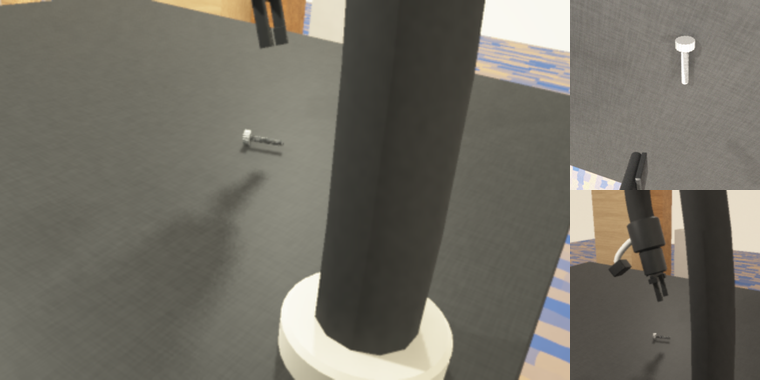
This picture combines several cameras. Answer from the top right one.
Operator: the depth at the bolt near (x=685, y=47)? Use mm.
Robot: 148
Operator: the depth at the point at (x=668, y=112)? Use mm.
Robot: 216
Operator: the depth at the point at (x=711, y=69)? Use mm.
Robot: 171
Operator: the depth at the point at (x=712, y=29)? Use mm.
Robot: 150
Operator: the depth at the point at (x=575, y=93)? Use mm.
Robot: 229
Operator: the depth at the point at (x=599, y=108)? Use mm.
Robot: 237
